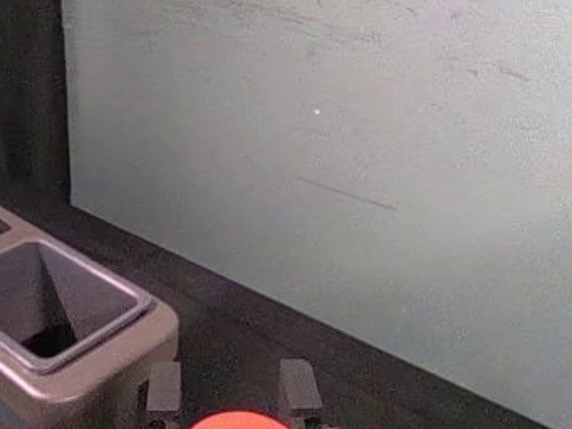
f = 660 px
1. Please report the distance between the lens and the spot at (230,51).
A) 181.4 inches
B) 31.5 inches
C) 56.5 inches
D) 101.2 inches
B
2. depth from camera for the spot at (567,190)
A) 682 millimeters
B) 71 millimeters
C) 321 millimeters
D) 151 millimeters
A
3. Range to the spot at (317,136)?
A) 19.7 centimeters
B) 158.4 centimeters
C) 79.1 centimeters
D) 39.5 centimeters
C
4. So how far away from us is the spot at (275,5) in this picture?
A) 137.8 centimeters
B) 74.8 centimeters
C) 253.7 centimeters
B
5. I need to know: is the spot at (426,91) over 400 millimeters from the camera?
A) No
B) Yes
B
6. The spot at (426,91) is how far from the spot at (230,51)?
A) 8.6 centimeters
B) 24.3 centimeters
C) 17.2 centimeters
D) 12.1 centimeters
B
